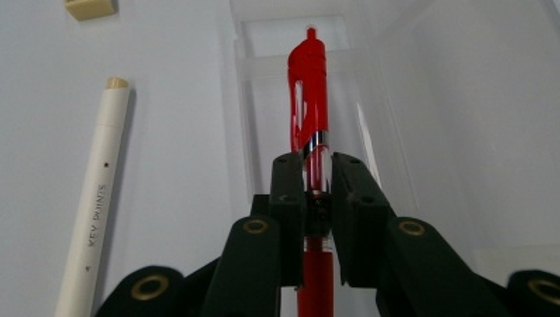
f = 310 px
### i need the depth for the point at (97, 172)
Roughly is fine. Tell me briefly.
Around 15 cm.

### depth of the point at (18, 116)
Roughly is fine. Tell me briefly.
The camera is 17 cm from the point at (18, 116).

### The point at (18, 116) to the point at (331, 7), how far? Roughly is fine. Tell me briefly.
Best guess: 19 cm.

